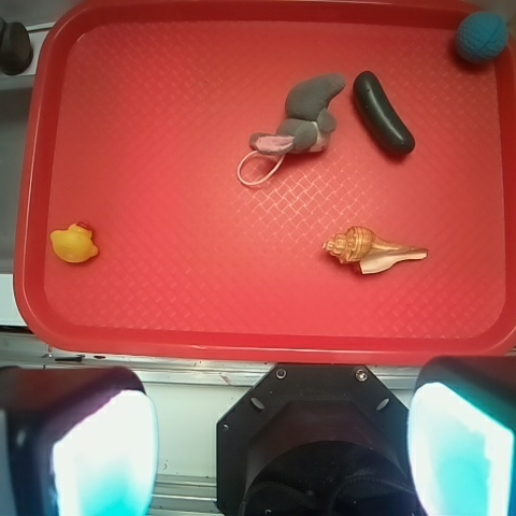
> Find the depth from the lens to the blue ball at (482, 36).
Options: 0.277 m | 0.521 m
0.277 m
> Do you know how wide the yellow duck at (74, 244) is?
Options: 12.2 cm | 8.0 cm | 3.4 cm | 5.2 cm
3.4 cm
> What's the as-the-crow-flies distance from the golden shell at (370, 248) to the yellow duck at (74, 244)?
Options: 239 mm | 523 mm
239 mm
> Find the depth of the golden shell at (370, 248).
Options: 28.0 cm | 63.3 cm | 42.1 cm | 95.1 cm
28.0 cm
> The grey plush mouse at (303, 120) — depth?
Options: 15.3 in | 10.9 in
10.9 in
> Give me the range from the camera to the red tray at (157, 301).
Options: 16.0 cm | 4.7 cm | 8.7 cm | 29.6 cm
29.6 cm
